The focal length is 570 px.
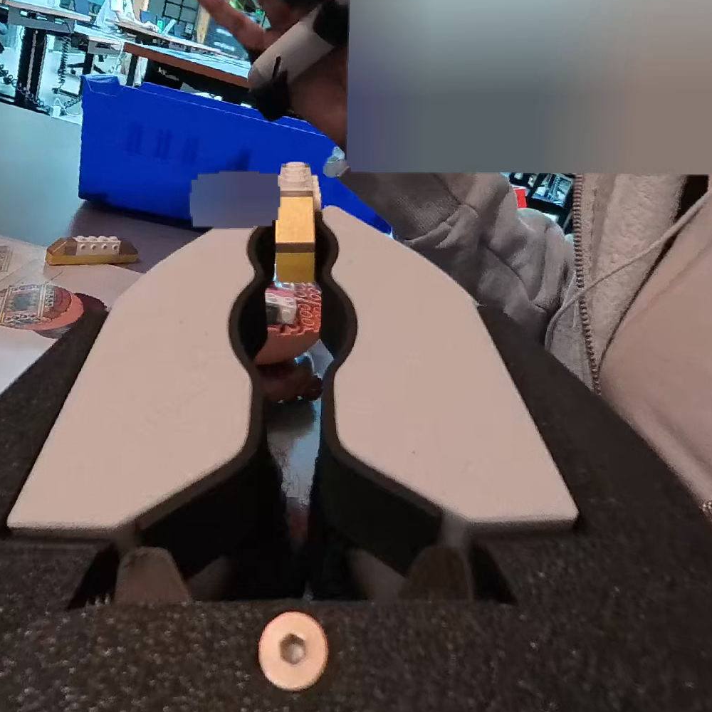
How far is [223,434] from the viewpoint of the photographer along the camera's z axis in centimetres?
7.5

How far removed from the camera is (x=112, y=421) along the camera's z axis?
76mm

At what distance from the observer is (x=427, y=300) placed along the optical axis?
98 mm

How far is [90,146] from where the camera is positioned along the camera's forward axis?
0.429m

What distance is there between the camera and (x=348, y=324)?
9.5 cm

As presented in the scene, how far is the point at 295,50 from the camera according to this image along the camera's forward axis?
287mm

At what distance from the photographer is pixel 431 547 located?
0.218ft

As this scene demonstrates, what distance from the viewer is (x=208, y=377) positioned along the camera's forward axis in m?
0.082

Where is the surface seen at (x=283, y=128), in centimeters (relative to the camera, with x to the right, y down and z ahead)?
(-6.3, -19.3, 45.5)

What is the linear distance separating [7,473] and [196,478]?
2.3 cm

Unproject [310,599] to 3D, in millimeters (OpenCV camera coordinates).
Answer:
(-17, 76, 204)

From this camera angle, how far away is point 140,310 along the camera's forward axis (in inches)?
3.61

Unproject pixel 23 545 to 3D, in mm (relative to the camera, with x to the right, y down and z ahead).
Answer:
(-37, 20, 63)
